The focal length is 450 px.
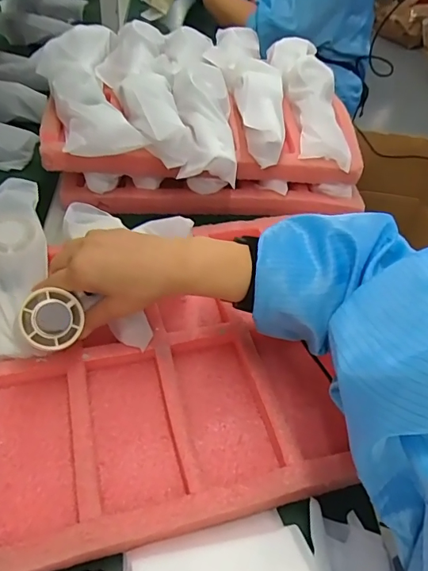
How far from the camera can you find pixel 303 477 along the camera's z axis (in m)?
0.363

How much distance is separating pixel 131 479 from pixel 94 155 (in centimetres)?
35.2

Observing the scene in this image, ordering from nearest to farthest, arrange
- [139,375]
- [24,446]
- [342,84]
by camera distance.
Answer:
[24,446], [139,375], [342,84]

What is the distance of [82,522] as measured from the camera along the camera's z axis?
32.3 centimetres

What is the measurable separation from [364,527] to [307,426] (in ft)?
0.299

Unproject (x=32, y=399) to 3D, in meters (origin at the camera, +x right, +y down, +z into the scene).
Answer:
(-0.162, 0.101, 0.402)

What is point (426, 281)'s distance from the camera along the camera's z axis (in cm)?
30.0

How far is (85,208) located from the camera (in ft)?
1.626

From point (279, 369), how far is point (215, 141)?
0.928 ft

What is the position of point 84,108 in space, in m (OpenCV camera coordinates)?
(-0.156, -0.213, 0.549)

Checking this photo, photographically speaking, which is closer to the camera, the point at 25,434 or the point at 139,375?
the point at 25,434

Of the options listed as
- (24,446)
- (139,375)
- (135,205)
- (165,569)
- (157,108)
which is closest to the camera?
(165,569)

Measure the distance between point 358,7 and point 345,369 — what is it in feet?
3.840

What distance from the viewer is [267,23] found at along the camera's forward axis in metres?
1.059

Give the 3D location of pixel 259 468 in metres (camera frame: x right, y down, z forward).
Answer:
(0.038, 0.153, 0.379)

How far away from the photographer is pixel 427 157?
1264mm

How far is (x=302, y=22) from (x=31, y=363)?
105.4cm

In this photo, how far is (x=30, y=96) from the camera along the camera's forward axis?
71.3cm

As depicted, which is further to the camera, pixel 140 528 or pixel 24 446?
pixel 24 446

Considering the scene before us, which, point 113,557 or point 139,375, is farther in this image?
point 139,375

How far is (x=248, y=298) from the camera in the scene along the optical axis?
1.256ft

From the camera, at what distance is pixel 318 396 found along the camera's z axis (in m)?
0.439

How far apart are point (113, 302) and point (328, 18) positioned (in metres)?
1.059
